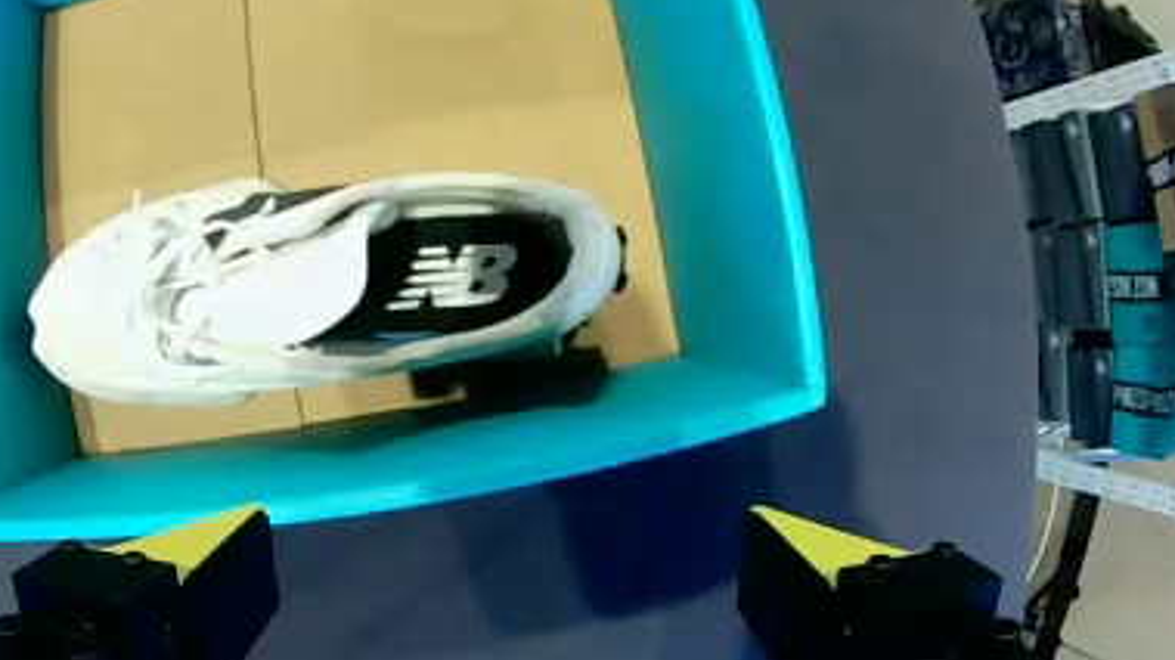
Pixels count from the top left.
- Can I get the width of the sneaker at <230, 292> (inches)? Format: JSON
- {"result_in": 2.8}
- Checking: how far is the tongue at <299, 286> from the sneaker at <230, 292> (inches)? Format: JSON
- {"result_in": 1.4}
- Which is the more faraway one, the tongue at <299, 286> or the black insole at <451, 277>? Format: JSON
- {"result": "black insole"}
